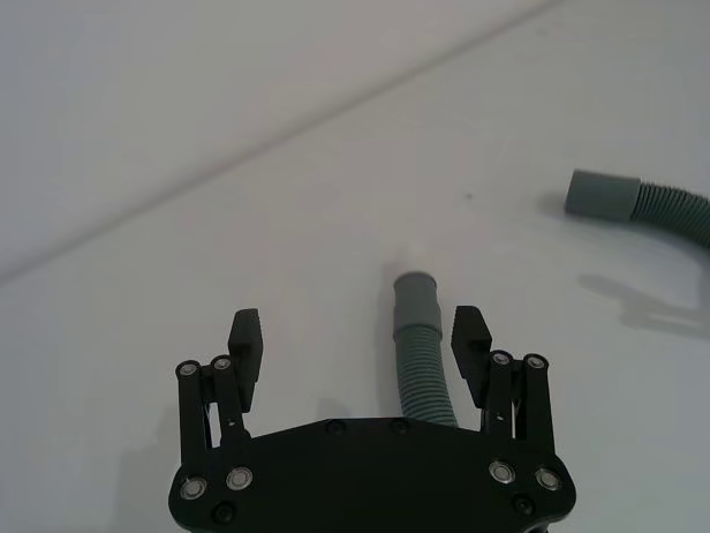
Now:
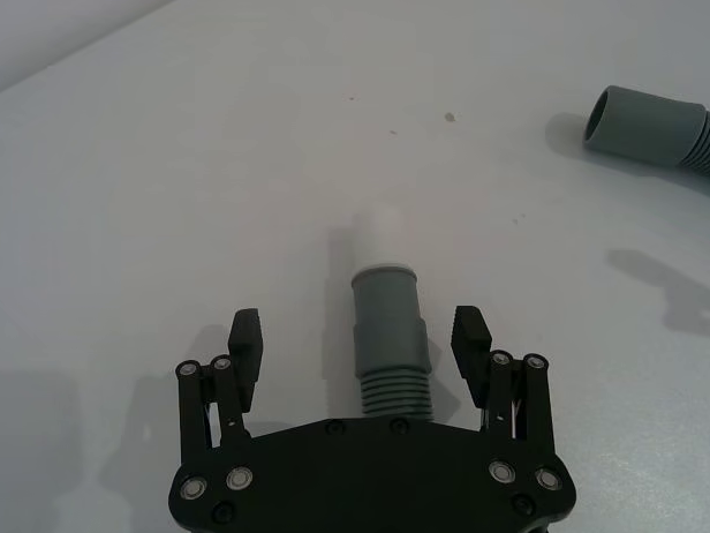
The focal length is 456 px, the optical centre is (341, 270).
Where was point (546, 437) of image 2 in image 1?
on the gripper
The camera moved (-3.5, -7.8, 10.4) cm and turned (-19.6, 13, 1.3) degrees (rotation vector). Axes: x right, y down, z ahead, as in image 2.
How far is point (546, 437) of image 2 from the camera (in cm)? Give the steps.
Same point in image 1: it moves with the camera, so can't triangulate
Estimated depth ≈ 11.5 cm
